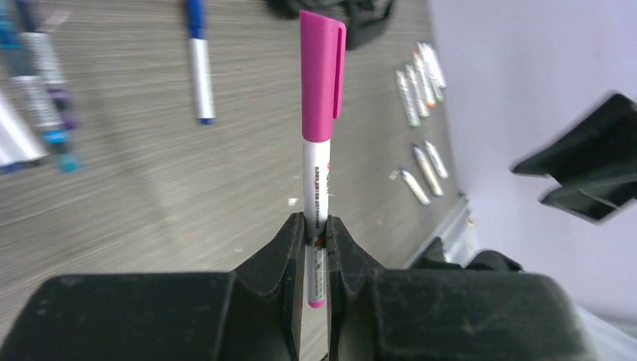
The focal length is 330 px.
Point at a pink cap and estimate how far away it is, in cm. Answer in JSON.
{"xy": [324, 30], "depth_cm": 9.8}
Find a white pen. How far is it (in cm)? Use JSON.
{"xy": [412, 183], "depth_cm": 56.8}
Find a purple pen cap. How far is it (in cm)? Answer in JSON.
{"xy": [58, 94], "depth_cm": 20.0}
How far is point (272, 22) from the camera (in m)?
0.347
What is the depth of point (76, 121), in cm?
21.2
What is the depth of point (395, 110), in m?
0.547
